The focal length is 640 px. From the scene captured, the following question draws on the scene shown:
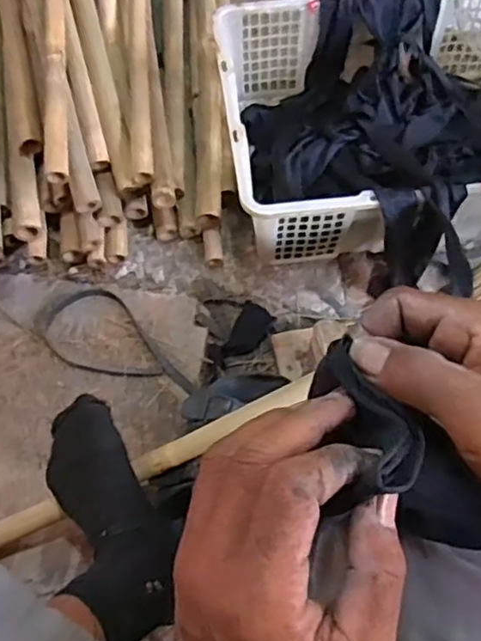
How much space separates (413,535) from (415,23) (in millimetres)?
767

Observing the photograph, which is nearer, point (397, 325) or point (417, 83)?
point (397, 325)

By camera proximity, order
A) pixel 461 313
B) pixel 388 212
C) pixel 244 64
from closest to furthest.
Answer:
pixel 461 313
pixel 388 212
pixel 244 64

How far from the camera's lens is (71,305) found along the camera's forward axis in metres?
0.864

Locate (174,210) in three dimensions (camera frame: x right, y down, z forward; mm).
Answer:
(-88, -150, 872)

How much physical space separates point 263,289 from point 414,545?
54.8 cm

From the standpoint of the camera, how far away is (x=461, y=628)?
32.6cm

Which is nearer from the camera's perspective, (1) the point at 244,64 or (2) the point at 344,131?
(2) the point at 344,131

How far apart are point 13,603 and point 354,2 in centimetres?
79.7

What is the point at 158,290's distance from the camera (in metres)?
0.872

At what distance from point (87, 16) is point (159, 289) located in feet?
1.389

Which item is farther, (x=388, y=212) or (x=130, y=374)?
(x=130, y=374)

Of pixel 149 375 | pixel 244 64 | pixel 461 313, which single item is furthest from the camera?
pixel 244 64

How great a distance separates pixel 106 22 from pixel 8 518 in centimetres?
70.9

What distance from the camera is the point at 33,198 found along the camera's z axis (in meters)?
0.841

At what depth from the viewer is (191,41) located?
100.0 centimetres

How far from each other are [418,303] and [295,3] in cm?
70.7

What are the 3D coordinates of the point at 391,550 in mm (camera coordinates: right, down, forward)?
(60, 91, 257)

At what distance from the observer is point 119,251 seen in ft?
2.851

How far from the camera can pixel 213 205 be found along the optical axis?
0.835 metres

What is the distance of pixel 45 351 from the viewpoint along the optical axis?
84.2 cm

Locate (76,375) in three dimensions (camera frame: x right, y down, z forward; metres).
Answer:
(-0.205, 0.067, 0.826)

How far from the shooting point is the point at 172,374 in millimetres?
815
